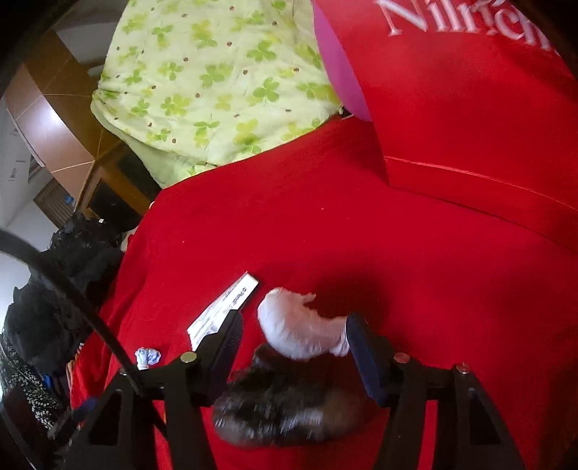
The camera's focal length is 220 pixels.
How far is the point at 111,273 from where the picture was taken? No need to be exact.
Approximately 590 millimetres.
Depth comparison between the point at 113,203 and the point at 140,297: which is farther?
The point at 113,203.
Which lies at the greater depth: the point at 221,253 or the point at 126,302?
The point at 126,302.
